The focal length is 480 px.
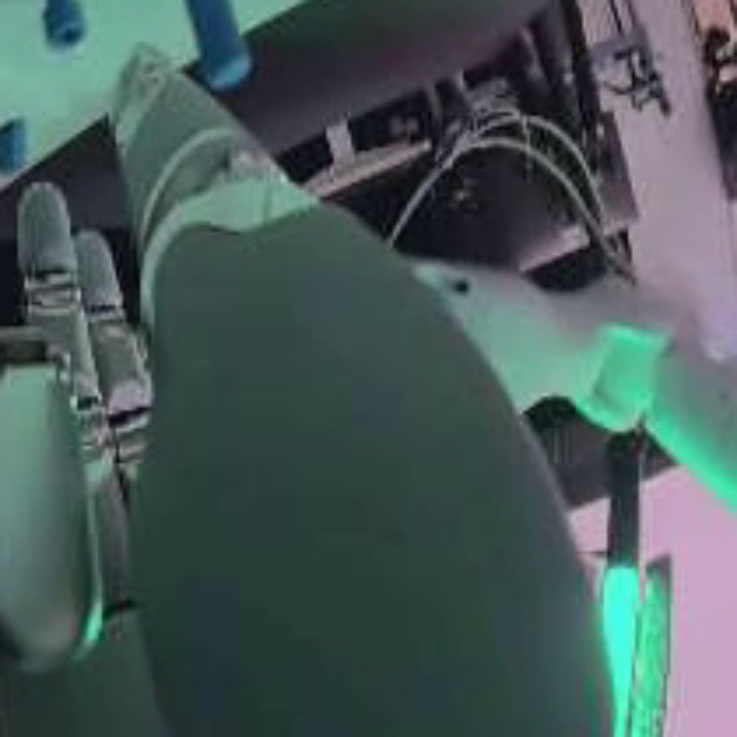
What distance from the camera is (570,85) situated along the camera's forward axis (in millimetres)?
551

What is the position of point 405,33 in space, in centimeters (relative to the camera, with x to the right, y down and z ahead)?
(4.1, -21.8, 35.7)

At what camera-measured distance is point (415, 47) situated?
409mm

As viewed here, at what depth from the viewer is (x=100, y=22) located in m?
0.138

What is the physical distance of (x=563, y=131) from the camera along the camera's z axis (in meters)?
0.567

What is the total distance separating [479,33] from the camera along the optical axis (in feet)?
1.486

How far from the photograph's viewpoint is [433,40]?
41.2 cm

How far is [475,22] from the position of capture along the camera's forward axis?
1.335 feet

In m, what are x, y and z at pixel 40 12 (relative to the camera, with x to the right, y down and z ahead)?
(-0.103, -0.096, 0.110)

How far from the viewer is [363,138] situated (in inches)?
57.31

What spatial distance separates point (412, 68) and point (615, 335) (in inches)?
12.18

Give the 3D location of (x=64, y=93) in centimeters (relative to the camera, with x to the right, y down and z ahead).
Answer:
(-13.6, -10.4, 17.1)

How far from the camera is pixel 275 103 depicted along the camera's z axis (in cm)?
37.7
